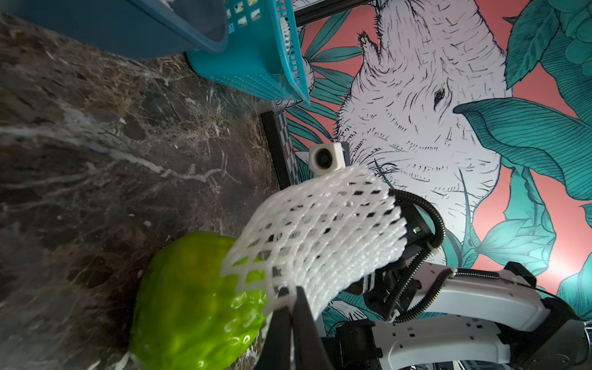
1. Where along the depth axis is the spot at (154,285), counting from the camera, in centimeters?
10.4
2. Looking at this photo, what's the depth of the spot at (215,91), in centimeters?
26.5
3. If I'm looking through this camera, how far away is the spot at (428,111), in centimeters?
61.3
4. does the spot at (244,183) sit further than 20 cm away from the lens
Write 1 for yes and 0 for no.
1
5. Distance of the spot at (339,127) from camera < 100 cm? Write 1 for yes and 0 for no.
1
